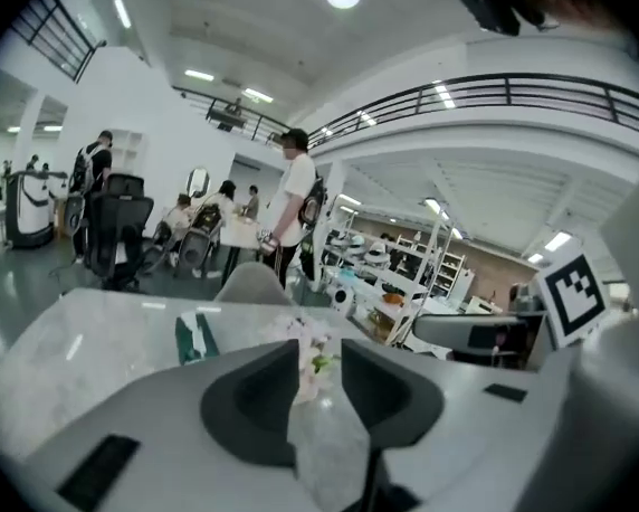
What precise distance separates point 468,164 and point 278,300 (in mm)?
2982

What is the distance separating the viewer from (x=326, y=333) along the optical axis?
0.354m

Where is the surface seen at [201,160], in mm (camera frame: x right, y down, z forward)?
(-2164, -1761, 2494)

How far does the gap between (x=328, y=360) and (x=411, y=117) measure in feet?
8.511

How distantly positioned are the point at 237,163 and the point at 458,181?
19.058 feet

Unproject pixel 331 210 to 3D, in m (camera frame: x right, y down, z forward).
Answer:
(0.217, -0.845, 3.068)

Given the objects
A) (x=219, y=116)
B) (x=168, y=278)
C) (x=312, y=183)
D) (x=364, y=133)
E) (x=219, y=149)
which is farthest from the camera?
(x=219, y=116)

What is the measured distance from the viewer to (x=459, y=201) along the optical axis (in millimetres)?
2983

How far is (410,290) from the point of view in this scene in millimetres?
1727

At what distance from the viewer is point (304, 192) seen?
46.75 inches

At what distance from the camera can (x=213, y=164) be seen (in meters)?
2.669

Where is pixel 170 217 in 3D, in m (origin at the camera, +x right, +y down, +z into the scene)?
(-2.079, -0.544, 1.878)

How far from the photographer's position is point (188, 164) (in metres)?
2.369

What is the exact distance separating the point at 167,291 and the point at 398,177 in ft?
14.629

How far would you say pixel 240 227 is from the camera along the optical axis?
1.463 metres

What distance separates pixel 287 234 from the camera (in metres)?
1.284

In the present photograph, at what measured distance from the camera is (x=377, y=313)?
2604 mm

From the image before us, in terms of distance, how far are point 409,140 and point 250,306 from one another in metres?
2.420

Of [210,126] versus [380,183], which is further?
[380,183]

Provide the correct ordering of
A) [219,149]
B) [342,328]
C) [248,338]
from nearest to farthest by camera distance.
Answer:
[248,338], [342,328], [219,149]

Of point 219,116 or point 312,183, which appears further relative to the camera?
point 219,116

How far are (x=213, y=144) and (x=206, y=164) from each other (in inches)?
15.97

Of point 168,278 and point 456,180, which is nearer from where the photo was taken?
point 168,278
